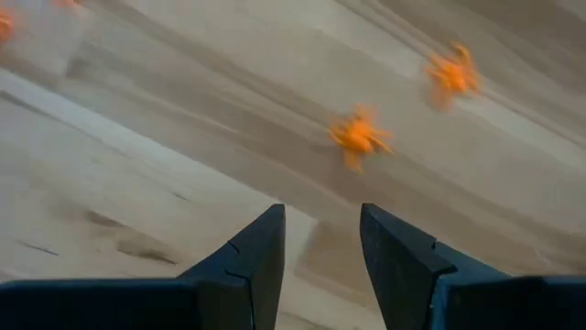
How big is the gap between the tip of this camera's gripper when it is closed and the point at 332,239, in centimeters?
5.3

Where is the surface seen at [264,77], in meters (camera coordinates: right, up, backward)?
(-0.017, 0.045, -0.153)

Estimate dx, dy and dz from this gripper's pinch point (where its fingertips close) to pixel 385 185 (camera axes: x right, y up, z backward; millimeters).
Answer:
(36, 7, -51)

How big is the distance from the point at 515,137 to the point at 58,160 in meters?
0.24

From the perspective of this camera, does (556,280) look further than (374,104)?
No

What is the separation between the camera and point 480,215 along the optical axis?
16.5cm

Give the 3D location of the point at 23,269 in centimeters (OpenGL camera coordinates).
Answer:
(-13.4, -5.1, -14.3)

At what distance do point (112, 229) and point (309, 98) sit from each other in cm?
11.9

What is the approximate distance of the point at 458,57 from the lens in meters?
0.16

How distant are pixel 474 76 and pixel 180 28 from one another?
0.16 m

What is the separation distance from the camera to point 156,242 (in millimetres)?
149

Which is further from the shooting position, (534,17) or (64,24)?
(534,17)

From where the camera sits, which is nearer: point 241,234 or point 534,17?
point 241,234

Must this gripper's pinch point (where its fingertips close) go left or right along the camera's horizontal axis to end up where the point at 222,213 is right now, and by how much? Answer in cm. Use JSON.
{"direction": "left", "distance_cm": 4.9}

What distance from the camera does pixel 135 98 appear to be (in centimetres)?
14.7

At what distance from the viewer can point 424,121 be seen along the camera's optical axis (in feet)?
0.53

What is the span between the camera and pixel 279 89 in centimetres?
15.4

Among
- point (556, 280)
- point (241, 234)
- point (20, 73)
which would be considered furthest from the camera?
point (20, 73)

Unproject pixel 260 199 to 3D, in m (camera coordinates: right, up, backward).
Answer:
(-0.019, -0.018, -0.154)

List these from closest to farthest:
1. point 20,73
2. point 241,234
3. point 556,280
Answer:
point 556,280, point 241,234, point 20,73

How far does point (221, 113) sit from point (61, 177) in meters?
0.08

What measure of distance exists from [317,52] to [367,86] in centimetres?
3.2

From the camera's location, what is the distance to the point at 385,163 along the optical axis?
160mm

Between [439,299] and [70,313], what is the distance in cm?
6.0

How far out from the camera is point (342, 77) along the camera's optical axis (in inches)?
6.16

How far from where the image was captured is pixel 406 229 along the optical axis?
8.2cm

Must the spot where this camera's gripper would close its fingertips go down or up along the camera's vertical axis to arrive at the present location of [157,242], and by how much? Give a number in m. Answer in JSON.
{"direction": "down", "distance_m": 0.021}
